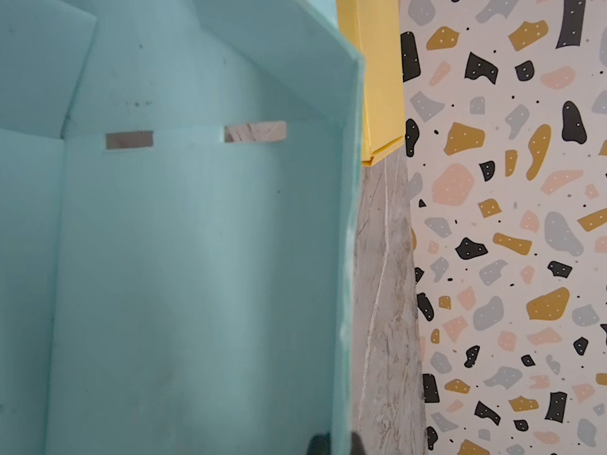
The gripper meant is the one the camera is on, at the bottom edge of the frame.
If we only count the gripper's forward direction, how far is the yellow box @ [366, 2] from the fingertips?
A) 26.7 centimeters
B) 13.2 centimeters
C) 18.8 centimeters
A
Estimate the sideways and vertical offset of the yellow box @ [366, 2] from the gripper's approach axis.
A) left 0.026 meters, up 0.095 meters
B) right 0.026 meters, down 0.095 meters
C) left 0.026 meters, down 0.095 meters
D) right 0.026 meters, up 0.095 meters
D
